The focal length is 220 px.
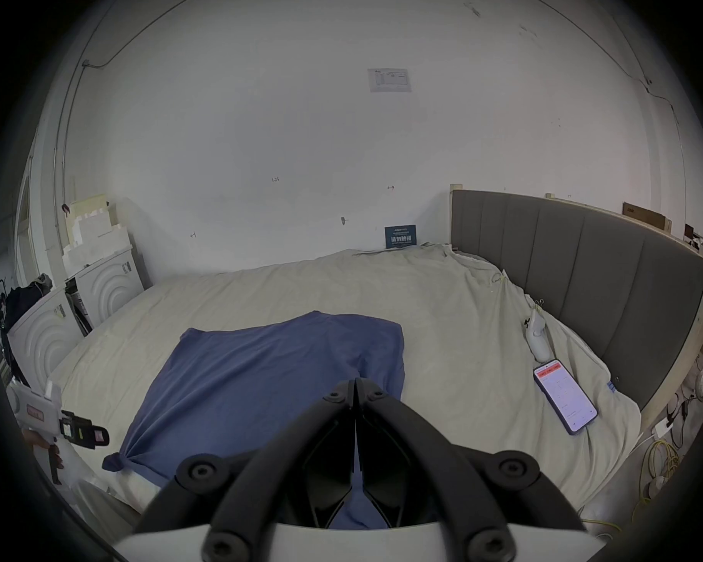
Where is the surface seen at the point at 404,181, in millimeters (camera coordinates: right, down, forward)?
(281, -533, 1069)

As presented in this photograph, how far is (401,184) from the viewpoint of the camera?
42.35 inches

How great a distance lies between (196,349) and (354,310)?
0.466 m

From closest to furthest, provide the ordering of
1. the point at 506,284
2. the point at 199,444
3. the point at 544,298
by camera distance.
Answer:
the point at 199,444
the point at 544,298
the point at 506,284

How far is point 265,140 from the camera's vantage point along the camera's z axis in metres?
0.967

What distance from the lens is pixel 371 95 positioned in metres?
0.878

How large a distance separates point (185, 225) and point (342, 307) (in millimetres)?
1252

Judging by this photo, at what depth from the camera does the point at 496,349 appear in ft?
1.241

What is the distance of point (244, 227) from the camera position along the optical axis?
1154 mm

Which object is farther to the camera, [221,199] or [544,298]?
[221,199]

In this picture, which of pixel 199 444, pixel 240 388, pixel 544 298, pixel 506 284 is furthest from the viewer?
pixel 506 284

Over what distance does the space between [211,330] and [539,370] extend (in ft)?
2.792

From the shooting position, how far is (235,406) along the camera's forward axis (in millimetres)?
339

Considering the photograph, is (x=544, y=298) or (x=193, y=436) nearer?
(x=193, y=436)

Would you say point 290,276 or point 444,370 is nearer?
point 444,370

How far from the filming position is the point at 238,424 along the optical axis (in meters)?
0.302

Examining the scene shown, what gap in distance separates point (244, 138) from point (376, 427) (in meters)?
1.364

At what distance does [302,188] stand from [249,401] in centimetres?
103.1

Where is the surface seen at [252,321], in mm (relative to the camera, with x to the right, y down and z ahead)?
(-302, 121, 614)

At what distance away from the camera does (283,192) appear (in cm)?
108.7

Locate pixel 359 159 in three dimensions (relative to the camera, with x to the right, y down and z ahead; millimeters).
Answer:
(40, -633, 1025)

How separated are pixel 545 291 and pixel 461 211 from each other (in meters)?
0.596

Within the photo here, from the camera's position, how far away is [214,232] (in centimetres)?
116.0
